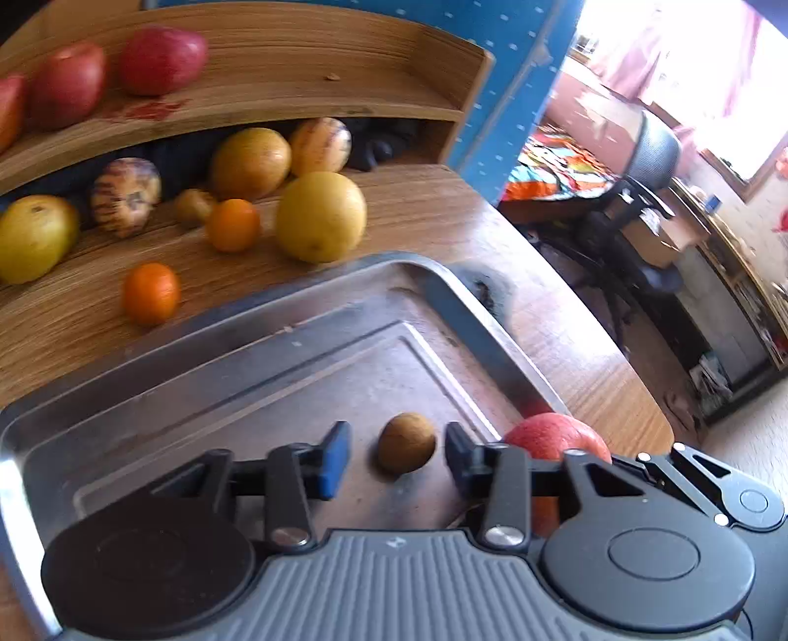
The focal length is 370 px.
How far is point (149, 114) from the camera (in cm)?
16.9
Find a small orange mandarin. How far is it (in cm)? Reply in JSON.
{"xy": [151, 288], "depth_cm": 15.4}
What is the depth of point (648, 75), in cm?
132.8
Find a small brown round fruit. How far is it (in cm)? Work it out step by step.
Position in the image: (406, 444)
Edge pixels: (406, 412), (406, 472)
Size in pixels = 472 - 412 = 60 px
Physical size: about 2.8 cm
Distance from the camera = focal length * physical size / size in pixels = 370 * 2.8 / 60 = 17.3 cm
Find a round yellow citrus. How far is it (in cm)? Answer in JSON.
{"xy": [321, 212], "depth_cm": 19.5}
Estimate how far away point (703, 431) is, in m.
1.48
